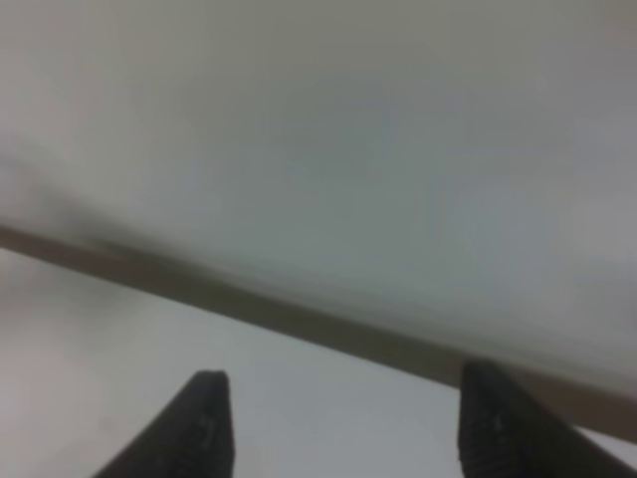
1. So how far away from us is point x=414, y=384 in this picture?
Roughly 13.6 inches.
2. From point x=414, y=384, how far is point x=183, y=406?
Roughly 10.4 inches.
3. Kindly provide the distance between point x=42, y=270 and point x=76, y=331.
Roughly 3.5 inches.
4. I want to know how far point x=296, y=414 is from point x=40, y=410.
Roughly 8.1 inches.
5. distance from camera to point x=42, y=270?
Roughly 20.8 inches.
6. From the camera, how far is point x=235, y=308?
Roughly 16.7 inches.
7. Guess how far point x=40, y=410 is from the lens.
Roughly 17.4 inches.
8. What's the camera's distance to point x=183, y=406?
Roughly 3.9 inches.
